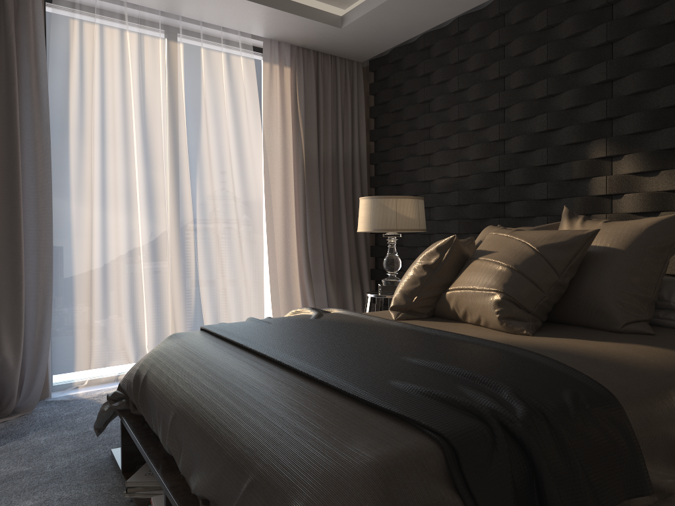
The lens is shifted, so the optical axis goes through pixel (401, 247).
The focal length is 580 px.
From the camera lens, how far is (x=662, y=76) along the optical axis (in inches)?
109

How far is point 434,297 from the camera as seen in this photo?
2.57 m

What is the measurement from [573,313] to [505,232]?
442 mm

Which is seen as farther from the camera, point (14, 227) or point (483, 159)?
point (483, 159)

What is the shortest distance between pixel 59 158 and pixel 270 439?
9.75ft

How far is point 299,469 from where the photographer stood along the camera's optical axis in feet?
3.91

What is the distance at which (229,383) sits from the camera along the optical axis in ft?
5.58

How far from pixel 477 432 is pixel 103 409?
1919mm

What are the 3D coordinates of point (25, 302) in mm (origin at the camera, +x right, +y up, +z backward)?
(-2180, -318, -3362)

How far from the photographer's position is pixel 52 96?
3480 millimetres

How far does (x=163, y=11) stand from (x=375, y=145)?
1.89 meters

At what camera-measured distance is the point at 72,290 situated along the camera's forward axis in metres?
3.56

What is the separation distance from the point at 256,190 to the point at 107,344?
149 centimetres

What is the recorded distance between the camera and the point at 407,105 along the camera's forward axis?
15.0 feet

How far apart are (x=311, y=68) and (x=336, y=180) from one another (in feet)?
3.04

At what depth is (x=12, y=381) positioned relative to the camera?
316 centimetres

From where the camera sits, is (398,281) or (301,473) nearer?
(301,473)

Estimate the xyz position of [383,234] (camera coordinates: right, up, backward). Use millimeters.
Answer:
(-115, 82, -3847)

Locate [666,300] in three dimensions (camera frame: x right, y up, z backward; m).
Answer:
(1.05, -0.21, -2.29)

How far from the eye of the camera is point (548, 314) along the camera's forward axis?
2.42 metres

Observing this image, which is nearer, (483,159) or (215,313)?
(483,159)

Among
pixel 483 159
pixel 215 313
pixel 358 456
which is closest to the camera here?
pixel 358 456

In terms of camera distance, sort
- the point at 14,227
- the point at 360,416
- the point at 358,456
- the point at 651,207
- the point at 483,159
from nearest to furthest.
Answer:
the point at 358,456 → the point at 360,416 → the point at 651,207 → the point at 14,227 → the point at 483,159
